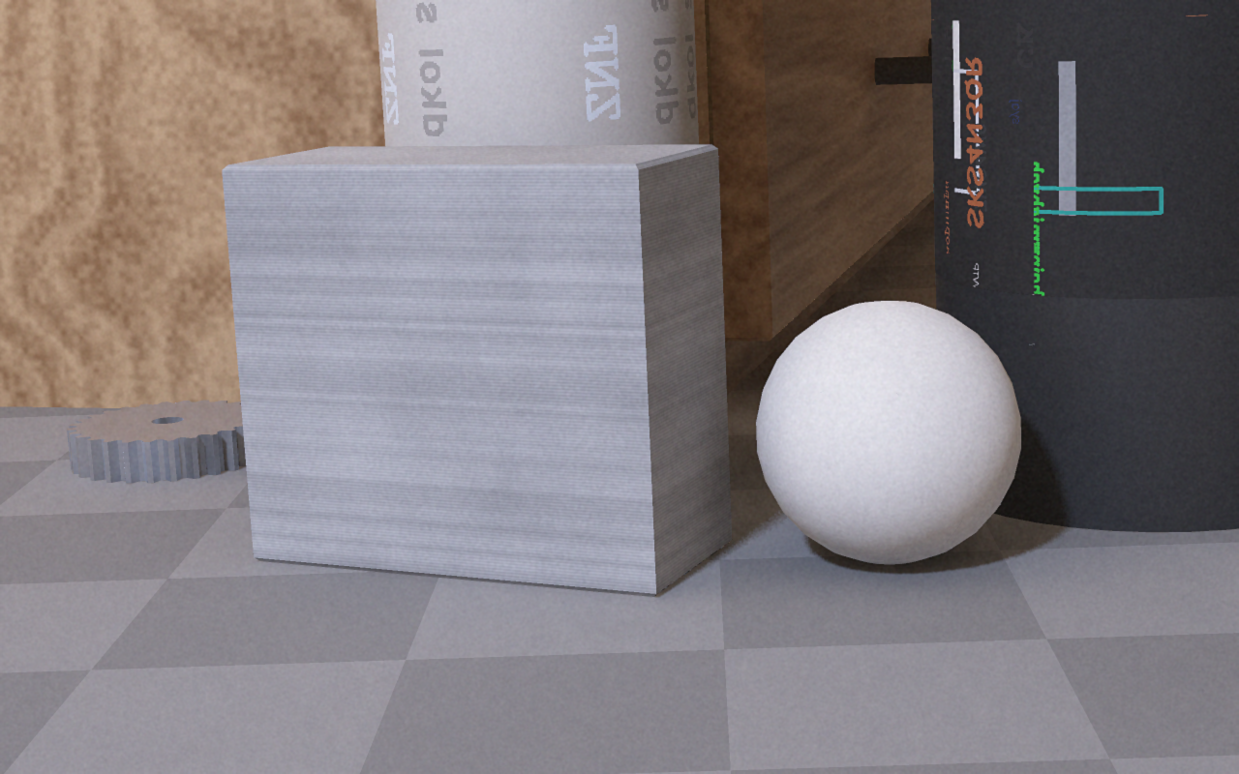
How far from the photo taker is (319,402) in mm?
351

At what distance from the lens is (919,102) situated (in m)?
0.707

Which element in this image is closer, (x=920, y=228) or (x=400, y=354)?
(x=400, y=354)

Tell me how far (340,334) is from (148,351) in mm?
162

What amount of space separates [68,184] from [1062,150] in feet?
0.811

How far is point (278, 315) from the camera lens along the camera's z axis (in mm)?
351

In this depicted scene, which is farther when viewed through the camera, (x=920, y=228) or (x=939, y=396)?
(x=920, y=228)

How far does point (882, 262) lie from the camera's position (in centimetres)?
67.7

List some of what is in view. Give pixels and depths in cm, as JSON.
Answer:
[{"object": "ball", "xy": [889, 431], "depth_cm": 32.2}, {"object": "box", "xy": [484, 361], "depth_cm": 33.6}]

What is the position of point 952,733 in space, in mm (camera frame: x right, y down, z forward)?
(43, 44, 269)

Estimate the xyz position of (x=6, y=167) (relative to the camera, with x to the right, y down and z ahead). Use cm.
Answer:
(-14.4, -5.2, 49.5)

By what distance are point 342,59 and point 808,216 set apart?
12.1 centimetres

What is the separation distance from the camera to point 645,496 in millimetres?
329

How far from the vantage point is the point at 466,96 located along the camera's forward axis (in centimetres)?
37.7

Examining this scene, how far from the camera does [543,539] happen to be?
338 mm

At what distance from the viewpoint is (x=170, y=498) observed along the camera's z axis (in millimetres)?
410

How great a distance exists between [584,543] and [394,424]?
0.038 m

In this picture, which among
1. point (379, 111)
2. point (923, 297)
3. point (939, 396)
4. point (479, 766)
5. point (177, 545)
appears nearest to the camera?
point (479, 766)
